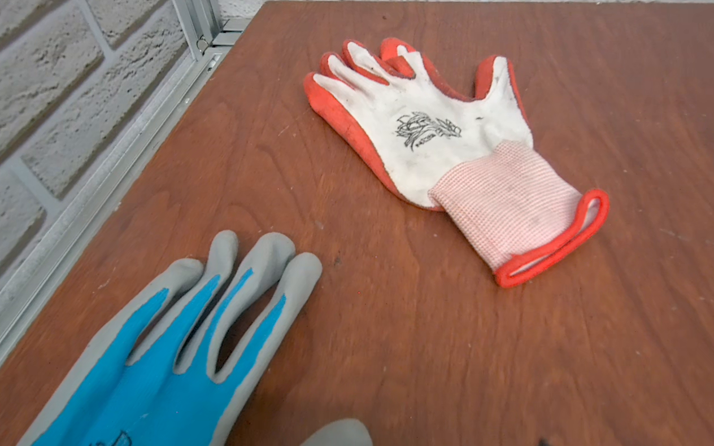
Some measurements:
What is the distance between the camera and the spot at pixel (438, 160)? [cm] ~23 centimetres.
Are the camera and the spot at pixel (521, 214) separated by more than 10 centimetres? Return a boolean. True
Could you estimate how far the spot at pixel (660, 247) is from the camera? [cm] ~19 centimetres.
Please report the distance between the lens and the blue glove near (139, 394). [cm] ~14 centimetres.
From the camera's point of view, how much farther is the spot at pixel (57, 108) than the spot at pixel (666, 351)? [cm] ~11 centimetres.
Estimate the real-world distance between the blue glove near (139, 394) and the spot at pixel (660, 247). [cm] ~25 centimetres.
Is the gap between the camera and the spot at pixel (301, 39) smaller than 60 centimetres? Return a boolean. True
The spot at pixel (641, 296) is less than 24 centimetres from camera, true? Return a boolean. True
